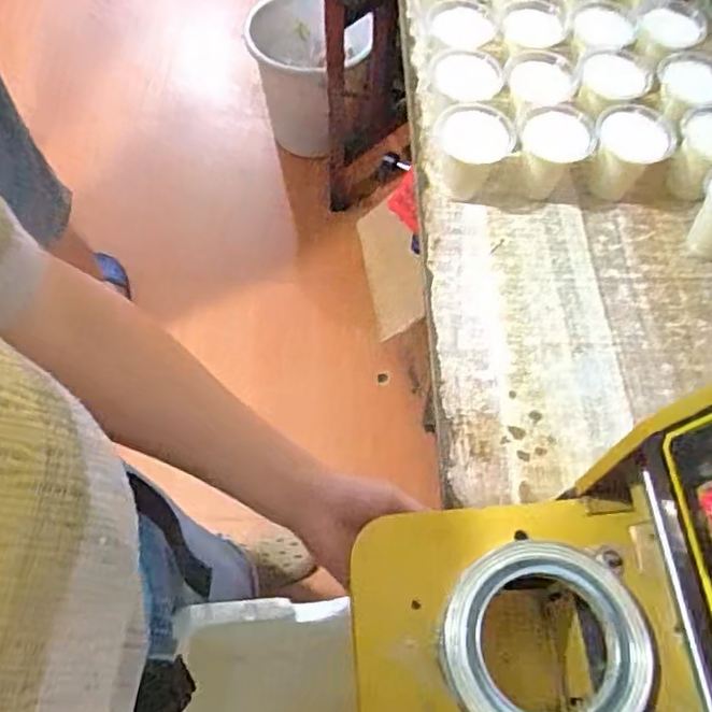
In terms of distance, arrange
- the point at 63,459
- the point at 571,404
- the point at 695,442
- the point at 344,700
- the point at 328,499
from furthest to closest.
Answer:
the point at 344,700 → the point at 571,404 → the point at 328,499 → the point at 695,442 → the point at 63,459

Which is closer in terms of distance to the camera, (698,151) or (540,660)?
(540,660)

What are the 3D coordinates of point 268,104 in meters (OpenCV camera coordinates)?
(-0.246, -0.706, 1.829)

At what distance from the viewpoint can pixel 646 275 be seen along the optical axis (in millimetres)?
770

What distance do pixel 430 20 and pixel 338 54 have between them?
27.18 inches

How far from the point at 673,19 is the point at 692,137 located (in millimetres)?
182

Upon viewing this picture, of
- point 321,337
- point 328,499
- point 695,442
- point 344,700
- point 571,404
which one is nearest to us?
point 695,442

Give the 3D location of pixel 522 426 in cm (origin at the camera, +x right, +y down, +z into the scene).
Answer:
(17.3, 7.3, 67.6)

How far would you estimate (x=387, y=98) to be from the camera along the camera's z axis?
1.532 m

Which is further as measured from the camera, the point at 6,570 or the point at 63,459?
the point at 63,459

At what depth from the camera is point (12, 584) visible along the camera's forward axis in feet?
0.739

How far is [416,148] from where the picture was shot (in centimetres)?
87.2

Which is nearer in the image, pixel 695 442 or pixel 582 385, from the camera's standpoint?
pixel 695 442

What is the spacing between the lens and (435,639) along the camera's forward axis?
431mm

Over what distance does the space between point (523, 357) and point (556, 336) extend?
0.166 ft

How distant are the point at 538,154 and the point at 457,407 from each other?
1.028 ft

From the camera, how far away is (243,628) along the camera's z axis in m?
0.808

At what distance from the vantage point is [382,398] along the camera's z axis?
58.43 inches

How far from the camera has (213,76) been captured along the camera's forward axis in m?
2.073

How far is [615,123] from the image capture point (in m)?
0.768

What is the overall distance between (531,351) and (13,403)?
1.904 feet

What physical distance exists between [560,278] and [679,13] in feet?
1.296

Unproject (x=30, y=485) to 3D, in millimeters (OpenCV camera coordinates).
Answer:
(-119, 47, 237)
